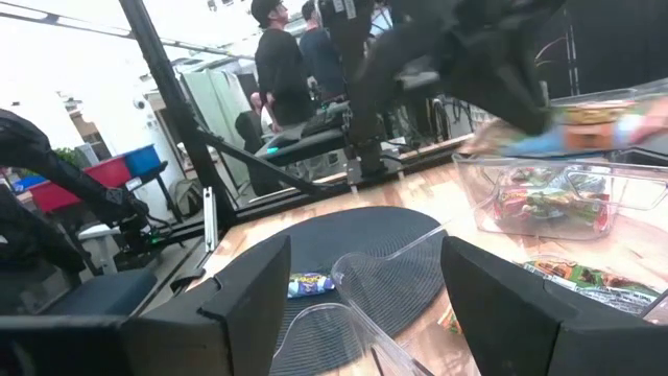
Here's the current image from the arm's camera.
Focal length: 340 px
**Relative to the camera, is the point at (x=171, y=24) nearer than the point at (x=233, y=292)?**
No.

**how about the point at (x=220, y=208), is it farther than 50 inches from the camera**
No.

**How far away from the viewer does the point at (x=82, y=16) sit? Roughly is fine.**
122 inches.

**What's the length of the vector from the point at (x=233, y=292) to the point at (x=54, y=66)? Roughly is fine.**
159 inches.

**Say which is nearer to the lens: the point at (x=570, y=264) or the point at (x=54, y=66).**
The point at (x=570, y=264).

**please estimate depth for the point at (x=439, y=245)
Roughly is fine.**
14 inches.

